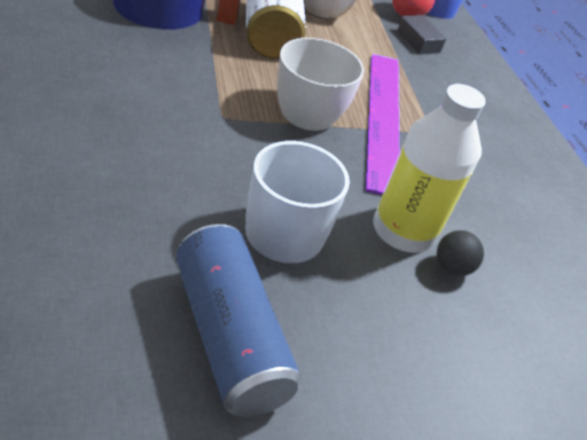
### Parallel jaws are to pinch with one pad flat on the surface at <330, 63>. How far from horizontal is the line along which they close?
6°.

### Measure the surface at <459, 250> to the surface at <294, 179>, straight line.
15.1 centimeters.

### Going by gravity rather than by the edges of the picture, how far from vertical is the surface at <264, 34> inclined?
0°.

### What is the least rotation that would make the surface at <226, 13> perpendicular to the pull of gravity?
90°.

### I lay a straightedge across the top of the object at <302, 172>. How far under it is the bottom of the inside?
6.1 centimeters.

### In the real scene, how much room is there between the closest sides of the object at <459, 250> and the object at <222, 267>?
16.6 centimeters.

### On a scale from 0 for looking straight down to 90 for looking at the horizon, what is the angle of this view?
46°.

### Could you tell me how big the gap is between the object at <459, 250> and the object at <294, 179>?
9.3 centimeters.

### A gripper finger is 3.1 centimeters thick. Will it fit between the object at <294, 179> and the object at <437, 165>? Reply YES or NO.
YES.

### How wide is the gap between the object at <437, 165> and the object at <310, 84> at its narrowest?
10.2 centimeters.

